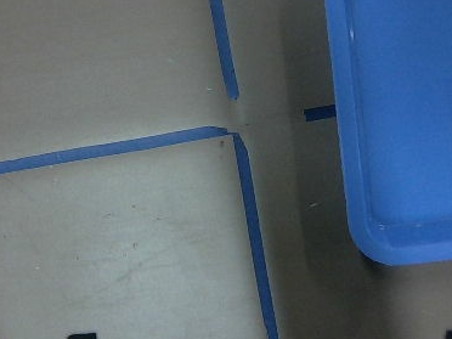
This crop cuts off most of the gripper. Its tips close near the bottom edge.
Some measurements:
left or right for the blue tray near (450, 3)
right
Quick check: fingertips to the blue tray, along the approach axis, how far, in centimeters?
30.9cm
up or down in the picture so the gripper points at the blue tray
up
